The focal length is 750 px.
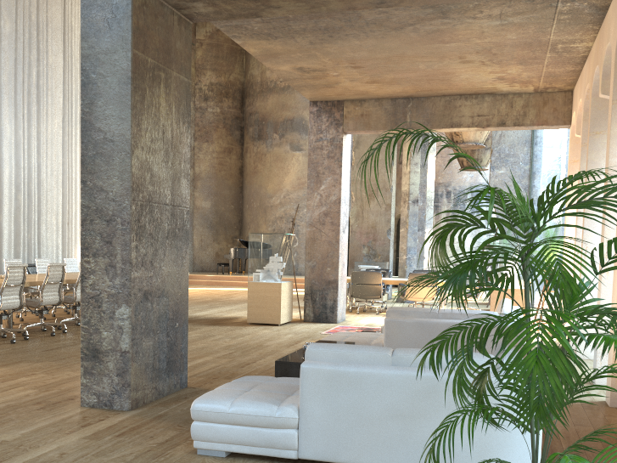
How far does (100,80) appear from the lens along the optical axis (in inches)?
227

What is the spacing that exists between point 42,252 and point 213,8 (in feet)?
45.0

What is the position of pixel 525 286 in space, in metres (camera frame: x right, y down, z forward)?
(0.91, 0.23, 3.18)

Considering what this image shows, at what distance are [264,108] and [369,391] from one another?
80.2 ft

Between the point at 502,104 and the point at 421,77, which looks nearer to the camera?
the point at 421,77

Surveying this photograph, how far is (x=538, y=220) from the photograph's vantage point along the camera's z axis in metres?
3.14

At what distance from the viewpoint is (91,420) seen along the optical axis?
529 centimetres

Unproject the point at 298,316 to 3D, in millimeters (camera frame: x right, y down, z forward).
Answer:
(-195, 1637, 14311)

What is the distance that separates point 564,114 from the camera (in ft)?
40.3

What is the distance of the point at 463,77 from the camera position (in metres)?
11.4

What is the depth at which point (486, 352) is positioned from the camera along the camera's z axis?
336cm

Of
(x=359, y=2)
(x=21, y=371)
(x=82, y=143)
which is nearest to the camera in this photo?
(x=82, y=143)

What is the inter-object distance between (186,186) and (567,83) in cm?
733

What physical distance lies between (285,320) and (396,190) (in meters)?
15.3

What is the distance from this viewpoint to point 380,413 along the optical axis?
13.8 feet

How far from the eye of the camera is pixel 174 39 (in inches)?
253

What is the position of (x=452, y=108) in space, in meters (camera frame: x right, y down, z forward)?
(2.36, -1.99, 12.73)

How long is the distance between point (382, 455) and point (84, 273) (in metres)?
2.85

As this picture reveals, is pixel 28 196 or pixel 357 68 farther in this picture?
pixel 28 196

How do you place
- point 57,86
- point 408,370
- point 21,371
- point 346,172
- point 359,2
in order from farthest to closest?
point 57,86 > point 346,172 > point 21,371 > point 359,2 > point 408,370

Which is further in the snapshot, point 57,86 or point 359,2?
point 57,86

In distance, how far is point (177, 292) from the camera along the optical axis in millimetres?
6506

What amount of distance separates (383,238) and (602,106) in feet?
35.2
